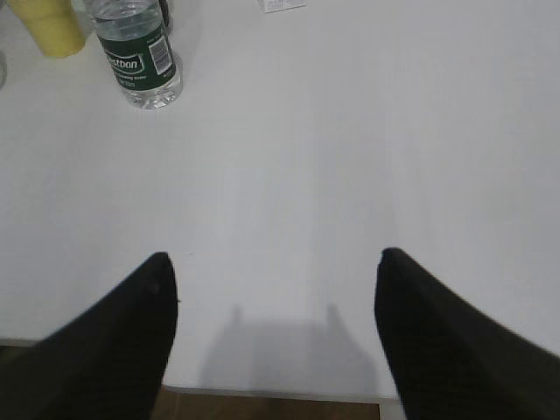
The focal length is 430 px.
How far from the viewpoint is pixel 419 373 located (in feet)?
0.298

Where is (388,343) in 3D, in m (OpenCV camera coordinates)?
(0.027, 0.038, 0.111)

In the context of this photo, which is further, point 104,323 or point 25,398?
point 104,323

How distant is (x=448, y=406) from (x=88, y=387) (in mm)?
61

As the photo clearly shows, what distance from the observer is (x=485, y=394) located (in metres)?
0.063

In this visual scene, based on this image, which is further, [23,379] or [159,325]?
[159,325]

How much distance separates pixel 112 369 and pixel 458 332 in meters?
0.063

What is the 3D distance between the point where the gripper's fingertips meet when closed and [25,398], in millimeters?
70

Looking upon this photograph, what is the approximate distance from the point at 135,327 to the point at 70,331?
0.51 inches

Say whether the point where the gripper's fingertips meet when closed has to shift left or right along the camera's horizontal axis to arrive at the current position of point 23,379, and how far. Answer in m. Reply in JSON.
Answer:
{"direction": "left", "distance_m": 0.038}

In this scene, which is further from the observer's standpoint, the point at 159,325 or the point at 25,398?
the point at 159,325

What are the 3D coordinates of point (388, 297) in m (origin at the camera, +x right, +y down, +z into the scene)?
(0.027, 0.026, 0.108)

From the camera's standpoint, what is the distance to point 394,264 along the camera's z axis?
10.6cm

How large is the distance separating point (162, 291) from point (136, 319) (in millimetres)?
16

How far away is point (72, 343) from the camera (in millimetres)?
76

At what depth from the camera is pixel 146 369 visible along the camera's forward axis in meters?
0.097

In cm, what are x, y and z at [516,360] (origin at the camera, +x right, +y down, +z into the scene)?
(3.7, 2.6, 6.9)

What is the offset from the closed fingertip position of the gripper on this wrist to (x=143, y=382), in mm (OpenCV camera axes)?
(-29, 16, -26)

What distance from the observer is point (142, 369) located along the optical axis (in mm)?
94

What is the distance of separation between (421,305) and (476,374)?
0.024m

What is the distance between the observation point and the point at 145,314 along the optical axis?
9.6 centimetres

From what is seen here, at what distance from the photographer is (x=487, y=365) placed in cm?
6.7

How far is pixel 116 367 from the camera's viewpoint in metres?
0.081

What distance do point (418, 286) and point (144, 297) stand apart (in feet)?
0.198
